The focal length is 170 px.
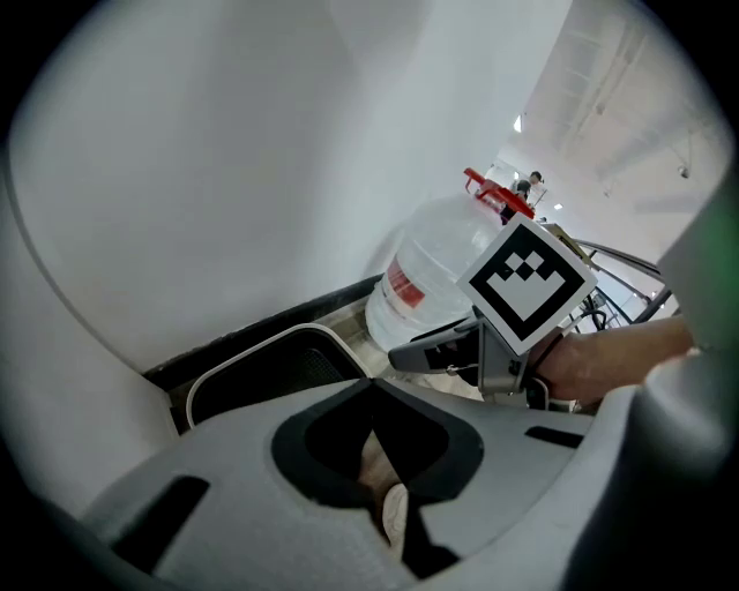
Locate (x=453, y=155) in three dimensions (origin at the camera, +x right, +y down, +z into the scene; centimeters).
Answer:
(23.1, -39.3, 38.2)

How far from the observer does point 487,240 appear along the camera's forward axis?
307 millimetres

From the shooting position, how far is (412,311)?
1.368ft

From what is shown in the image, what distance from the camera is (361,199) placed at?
0.312 metres

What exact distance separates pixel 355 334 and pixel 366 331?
42 mm

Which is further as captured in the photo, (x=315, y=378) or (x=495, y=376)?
(x=315, y=378)

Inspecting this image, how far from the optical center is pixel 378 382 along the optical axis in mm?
97

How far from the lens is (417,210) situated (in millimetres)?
460

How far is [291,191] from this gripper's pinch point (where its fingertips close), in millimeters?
252

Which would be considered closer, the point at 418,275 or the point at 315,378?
the point at 315,378

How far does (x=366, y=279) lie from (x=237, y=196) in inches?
17.34

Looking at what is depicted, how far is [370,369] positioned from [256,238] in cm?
43.1

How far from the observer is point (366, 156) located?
9.57 inches

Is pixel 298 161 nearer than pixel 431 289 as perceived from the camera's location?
Yes

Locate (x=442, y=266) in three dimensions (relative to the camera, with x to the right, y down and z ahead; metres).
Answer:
(0.146, -0.060, 0.335)

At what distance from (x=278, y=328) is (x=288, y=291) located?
4.43 inches

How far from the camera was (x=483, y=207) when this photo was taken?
0.963ft

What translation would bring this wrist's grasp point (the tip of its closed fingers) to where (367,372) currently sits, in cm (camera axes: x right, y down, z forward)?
(-1.2, 7.3, 16.3)

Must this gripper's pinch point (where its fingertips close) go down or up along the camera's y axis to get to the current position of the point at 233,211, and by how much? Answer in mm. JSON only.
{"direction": "up", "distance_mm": 158}

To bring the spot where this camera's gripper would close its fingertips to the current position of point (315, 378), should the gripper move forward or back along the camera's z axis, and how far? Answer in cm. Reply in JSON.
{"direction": "forward", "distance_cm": 19.0}

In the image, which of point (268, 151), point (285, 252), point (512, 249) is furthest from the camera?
point (285, 252)

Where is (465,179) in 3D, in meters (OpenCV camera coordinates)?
(0.359, -0.438, 0.537)

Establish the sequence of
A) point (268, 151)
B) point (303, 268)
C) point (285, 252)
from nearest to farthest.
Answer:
1. point (268, 151)
2. point (285, 252)
3. point (303, 268)

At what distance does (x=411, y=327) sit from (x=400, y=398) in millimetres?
376

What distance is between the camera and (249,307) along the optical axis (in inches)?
11.93

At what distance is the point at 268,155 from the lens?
0.503 feet

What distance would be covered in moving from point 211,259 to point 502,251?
31.5cm
